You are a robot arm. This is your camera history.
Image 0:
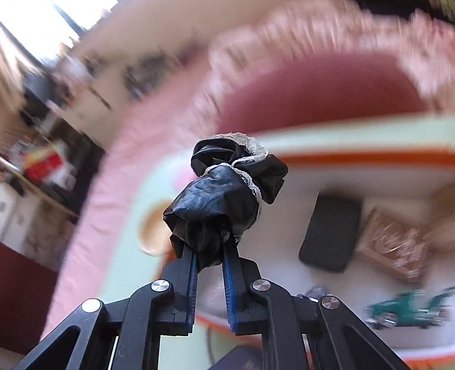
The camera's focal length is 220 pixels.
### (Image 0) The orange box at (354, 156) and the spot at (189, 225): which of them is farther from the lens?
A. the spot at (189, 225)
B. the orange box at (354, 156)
B.

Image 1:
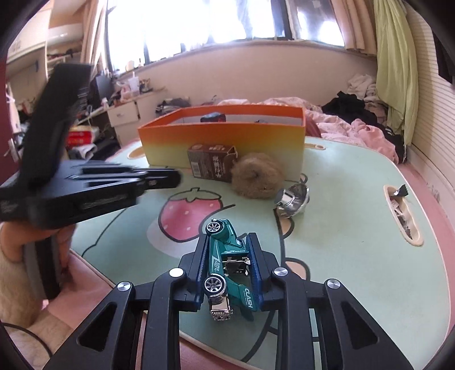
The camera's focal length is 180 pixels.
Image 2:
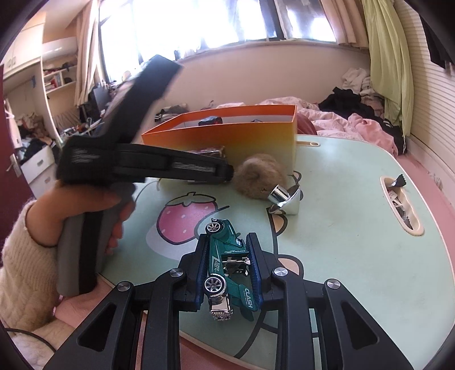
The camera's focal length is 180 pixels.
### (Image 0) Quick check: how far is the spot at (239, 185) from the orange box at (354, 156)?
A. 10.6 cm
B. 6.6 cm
A.

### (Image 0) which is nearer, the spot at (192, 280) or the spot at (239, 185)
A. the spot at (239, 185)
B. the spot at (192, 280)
B.

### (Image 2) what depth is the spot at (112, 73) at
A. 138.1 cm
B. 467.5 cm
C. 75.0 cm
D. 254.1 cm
A.

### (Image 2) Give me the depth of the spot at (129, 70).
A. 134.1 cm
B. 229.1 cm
A.

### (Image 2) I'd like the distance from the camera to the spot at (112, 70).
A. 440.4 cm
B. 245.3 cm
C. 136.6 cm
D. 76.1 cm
C.

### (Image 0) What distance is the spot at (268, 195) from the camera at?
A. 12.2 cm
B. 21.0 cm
A.

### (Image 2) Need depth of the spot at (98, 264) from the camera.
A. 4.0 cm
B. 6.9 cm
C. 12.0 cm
C.

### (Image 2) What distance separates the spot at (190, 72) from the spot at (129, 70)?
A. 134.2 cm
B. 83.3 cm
B.

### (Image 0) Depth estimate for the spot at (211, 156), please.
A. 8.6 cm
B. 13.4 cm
B.

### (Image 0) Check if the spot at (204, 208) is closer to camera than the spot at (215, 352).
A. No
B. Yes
B.

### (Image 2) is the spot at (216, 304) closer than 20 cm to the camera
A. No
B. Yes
B.

